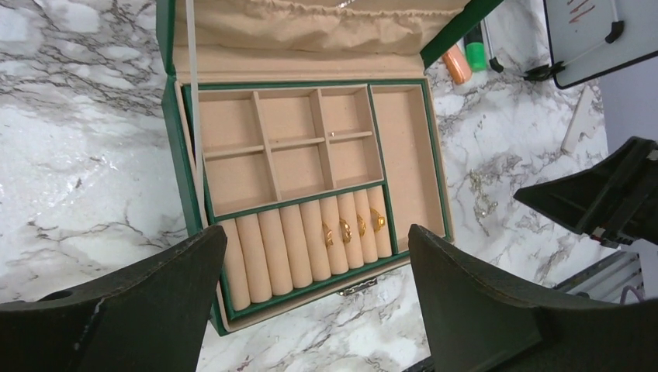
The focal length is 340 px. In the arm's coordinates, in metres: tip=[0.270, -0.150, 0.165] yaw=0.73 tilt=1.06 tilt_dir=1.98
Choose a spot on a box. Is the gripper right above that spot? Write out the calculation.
Box: pixel (323, 178)
Going straight down, the gripper lands at: (251, 230)
Error right in the image ≈ 0.061 m
Error up in the image ≈ 0.042 m
Image right, in the arm's axes = (cos(yaw), sin(yaw)) = (cos(0.73), sin(0.73)) = (0.745, 0.667)
Image up, in the arm's axes = (-sin(yaw), cos(yaw)) = (-0.667, 0.745)
Move = error right × image right + error up × image up = 0.061 × (0.745, 0.667) + 0.042 × (-0.667, 0.745) = (0.017, 0.072) m
Goal = tip + move = (0.270, -0.150) + (0.017, 0.072) = (0.287, -0.078) m
Distance to move = √(0.017² + 0.072²) = 0.074 m
Lined up (within 0.02 m)? 0.074 ≥ 0.02, so no
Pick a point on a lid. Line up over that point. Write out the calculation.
Lid: pixel (364, 30)
Going straight down, the gripper lands at: (251, 230)
Error right in the image ≈ 0.066 m
Error up in the image ≈ 0.143 m
Image right, in the arm's axes = (cos(yaw), sin(yaw)) = (cos(0.73), sin(0.73)) = (0.745, 0.667)
Image up, in the arm's axes = (-sin(yaw), cos(yaw)) = (-0.667, 0.745)
Move = error right × image right + error up × image up = 0.066 × (0.745, 0.667) + 0.143 × (-0.667, 0.745) = (-0.046, 0.151) m
Goal = tip + move = (0.270, -0.150) + (-0.046, 0.151) = (0.224, 0.001) m
Distance to move = √((-0.046)² + 0.151²) = 0.158 m
Lined up already (within 0.02 m)? 0.158 ≥ 0.02, so no
